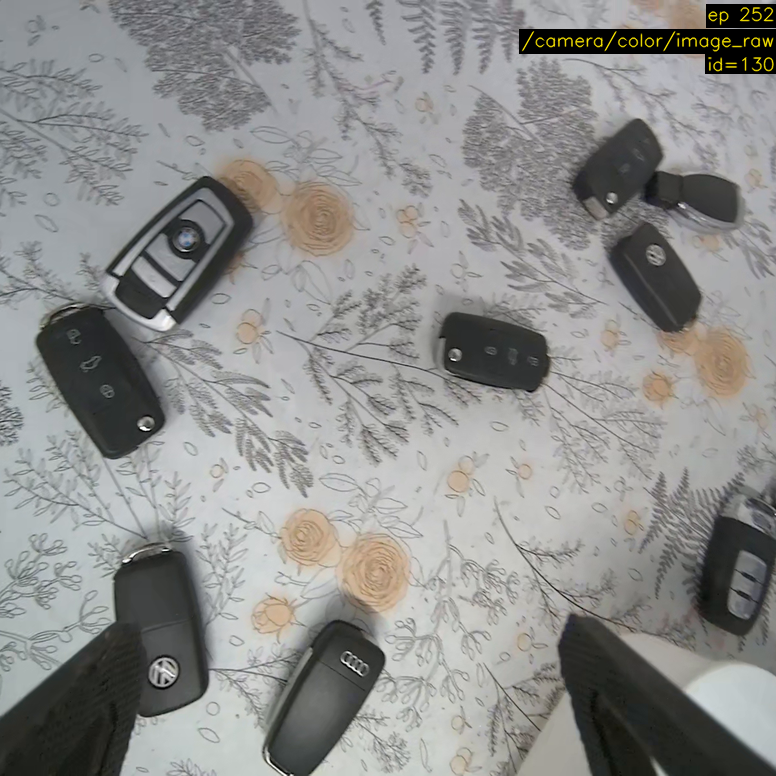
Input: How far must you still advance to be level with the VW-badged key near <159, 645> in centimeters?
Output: 6.3
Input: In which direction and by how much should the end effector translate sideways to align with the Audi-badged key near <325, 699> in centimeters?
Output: 0.9 left
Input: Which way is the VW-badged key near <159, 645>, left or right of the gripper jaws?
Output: left
